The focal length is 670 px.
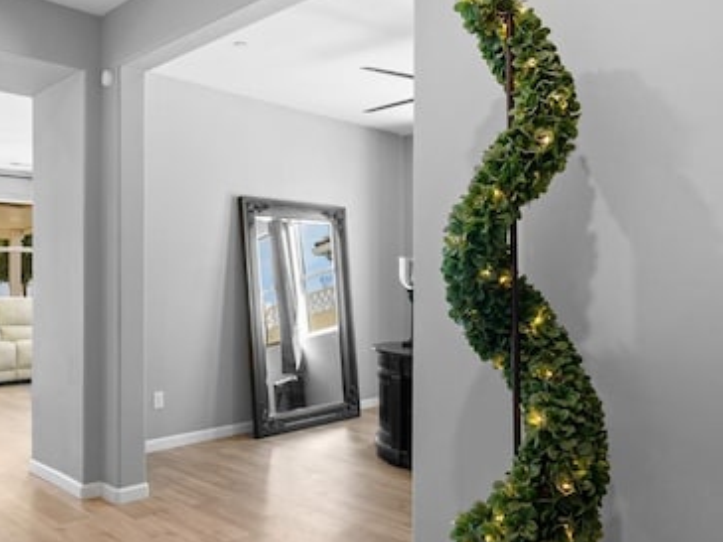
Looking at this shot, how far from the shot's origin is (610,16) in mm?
1774

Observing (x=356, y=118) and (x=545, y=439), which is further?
(x=356, y=118)

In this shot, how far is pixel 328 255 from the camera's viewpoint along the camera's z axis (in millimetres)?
6090

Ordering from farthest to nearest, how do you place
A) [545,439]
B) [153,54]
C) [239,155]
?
[239,155], [153,54], [545,439]

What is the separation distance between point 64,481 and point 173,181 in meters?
2.28

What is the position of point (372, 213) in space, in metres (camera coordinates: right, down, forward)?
(0.11, -0.56, 6.64)

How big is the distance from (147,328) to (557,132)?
4.06 m

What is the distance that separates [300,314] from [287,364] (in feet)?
1.44

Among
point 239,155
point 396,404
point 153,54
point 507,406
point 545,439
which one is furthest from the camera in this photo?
point 239,155

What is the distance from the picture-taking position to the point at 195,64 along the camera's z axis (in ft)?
15.8

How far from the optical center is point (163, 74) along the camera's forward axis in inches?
201

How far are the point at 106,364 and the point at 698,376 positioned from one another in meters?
3.25

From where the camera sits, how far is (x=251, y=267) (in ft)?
17.9

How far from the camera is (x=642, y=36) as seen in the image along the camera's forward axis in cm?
171

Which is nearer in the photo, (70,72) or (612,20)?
(612,20)

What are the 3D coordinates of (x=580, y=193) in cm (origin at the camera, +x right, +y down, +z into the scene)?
(59, -21, 182)

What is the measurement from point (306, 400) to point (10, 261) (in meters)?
5.93

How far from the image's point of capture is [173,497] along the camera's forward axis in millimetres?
3874

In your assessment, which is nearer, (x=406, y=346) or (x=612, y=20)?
(x=612, y=20)

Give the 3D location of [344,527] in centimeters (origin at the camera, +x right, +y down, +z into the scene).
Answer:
(-8, 130, 341)

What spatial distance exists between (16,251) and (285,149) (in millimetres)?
5527

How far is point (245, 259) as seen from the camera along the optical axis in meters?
5.46

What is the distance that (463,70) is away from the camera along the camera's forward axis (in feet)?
6.87
